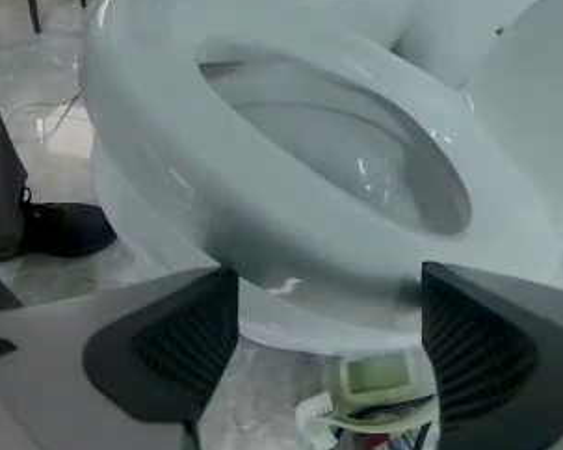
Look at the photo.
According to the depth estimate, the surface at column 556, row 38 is 23 cm from the camera.
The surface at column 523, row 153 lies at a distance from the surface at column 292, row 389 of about 52 cm.
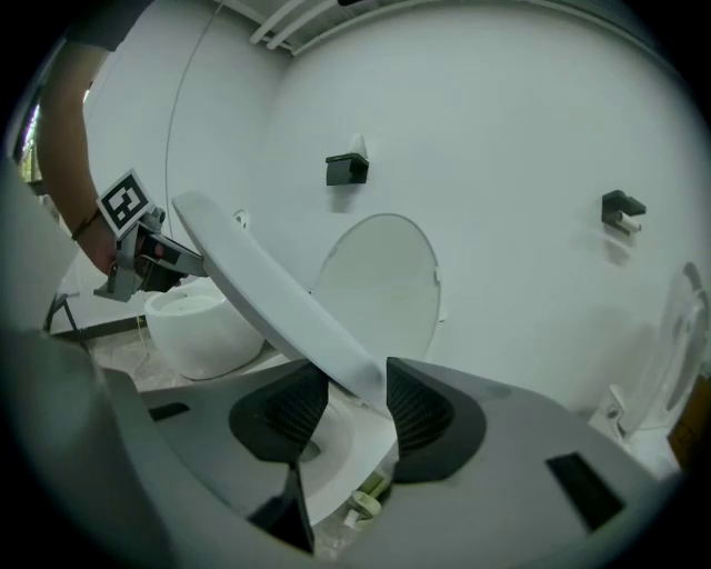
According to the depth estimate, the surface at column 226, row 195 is 112 cm from the camera.
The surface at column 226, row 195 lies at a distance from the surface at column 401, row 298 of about 164 cm.
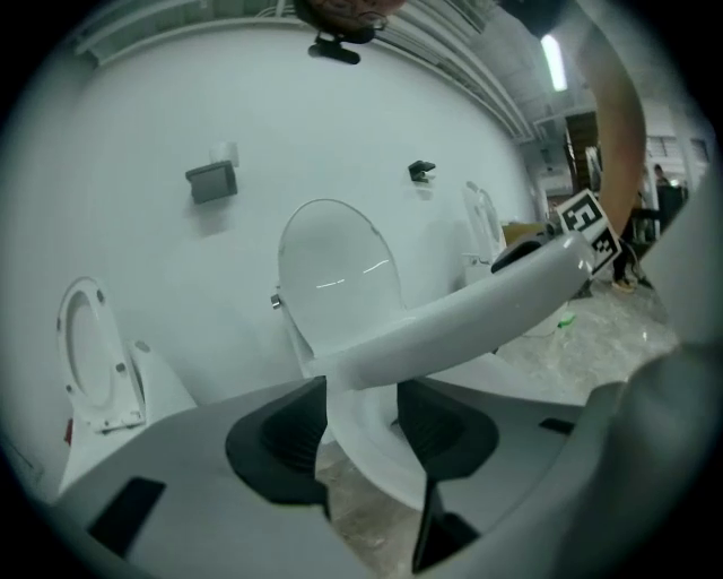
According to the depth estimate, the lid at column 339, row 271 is 48 cm from the camera.
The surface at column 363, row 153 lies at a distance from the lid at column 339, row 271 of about 78 cm.
